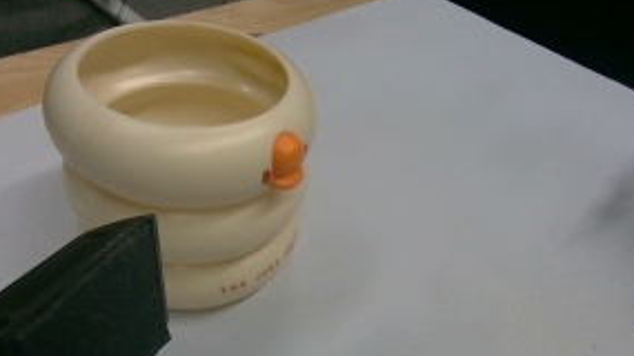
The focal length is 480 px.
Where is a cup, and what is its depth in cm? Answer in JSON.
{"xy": [181, 161], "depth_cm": 16.2}
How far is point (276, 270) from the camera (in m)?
0.242
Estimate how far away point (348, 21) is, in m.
0.491
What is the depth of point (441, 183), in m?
0.335
